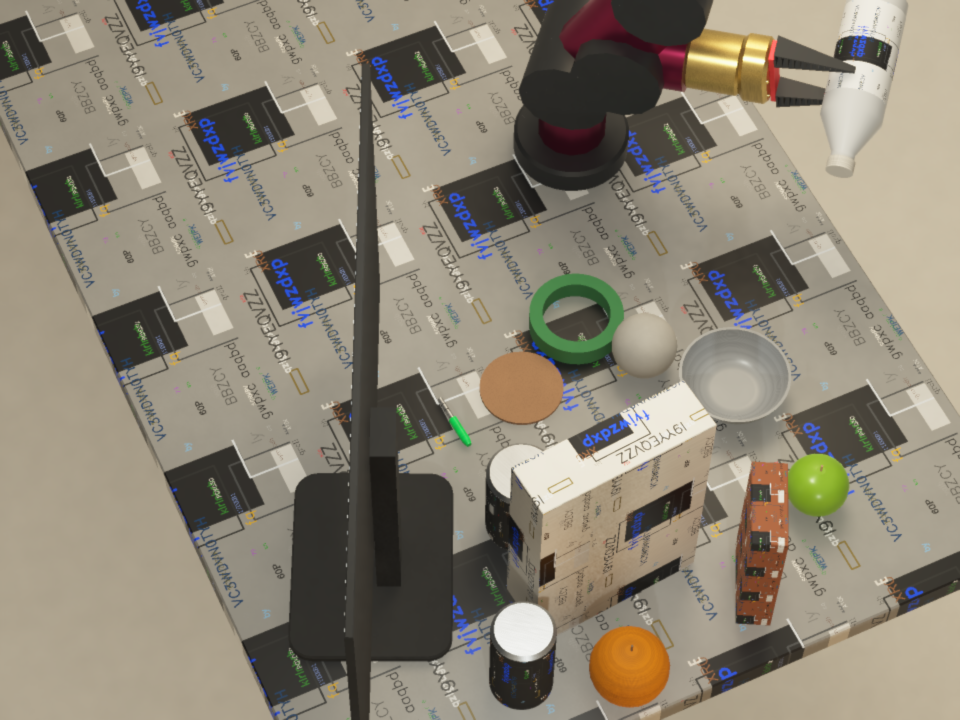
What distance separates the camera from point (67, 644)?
3334 mm

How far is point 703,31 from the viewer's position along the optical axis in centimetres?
276.2

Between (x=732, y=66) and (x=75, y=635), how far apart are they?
1.21m

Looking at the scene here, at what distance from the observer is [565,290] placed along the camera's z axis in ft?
9.36

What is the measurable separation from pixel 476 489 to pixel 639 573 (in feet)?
0.70

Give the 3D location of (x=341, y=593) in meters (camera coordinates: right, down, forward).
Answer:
(-0.145, 0.244, 2.653)

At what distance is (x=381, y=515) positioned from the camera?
8.295 feet

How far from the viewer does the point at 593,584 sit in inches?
101.78

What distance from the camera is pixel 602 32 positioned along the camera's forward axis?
2737 millimetres

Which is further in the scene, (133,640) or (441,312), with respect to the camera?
(133,640)

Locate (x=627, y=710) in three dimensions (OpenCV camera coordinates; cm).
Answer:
(15.1, 35.8, 259.5)

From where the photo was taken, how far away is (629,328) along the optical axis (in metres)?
2.76

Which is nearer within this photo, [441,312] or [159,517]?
[441,312]

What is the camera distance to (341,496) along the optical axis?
106.90 inches

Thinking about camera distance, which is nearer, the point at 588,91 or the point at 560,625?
the point at 560,625

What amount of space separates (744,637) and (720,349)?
346 mm

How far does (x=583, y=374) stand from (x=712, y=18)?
124.9 centimetres

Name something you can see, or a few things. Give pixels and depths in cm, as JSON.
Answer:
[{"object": "box", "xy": [610, 508], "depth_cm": 246.3}, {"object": "monitor", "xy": [375, 518], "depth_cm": 253.4}]
